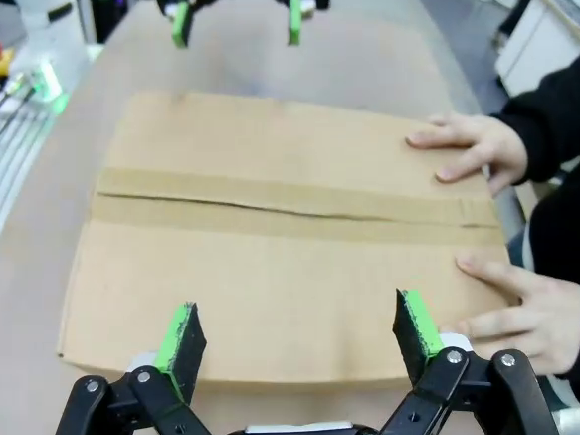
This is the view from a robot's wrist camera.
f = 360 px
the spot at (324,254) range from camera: 25 cm
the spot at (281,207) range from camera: 26 cm
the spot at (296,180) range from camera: 28 cm
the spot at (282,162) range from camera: 29 cm
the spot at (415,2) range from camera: 274 cm
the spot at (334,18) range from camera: 66 cm
